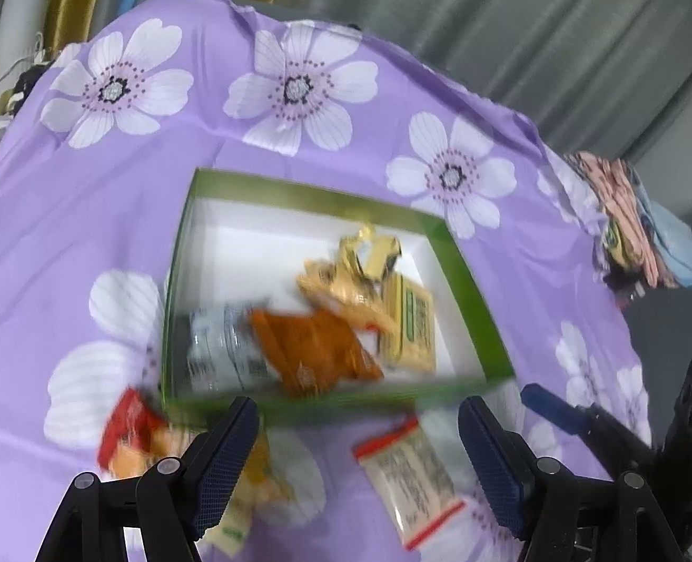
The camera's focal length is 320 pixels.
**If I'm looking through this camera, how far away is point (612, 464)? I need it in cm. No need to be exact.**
13 cm

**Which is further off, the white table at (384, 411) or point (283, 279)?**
No white table in view, so I can't say.

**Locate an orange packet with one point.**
(311, 349)

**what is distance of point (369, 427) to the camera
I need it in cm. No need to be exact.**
24 cm

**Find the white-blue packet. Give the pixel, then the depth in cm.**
(221, 344), 19 cm

